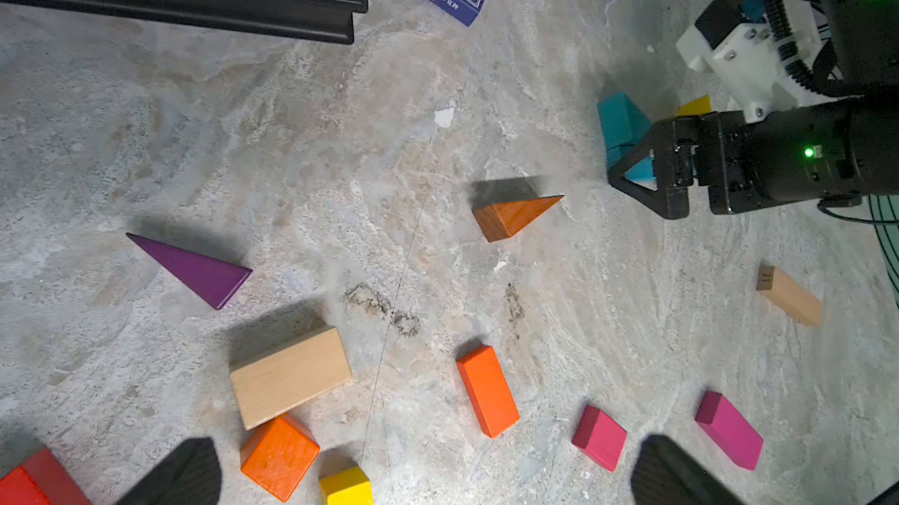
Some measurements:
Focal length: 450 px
If this photo were mirrored horizontally, on which side of the purple wedge would the gripper appear, left or right?
Left.
A tool is carried from the orange cuboid straight over to the orange cube at pixel (279, 457). Does it head right or left in the picture?
Left.
Would denying that the purple wedge is to the left of the orange cuboid be a mistake?
Yes.
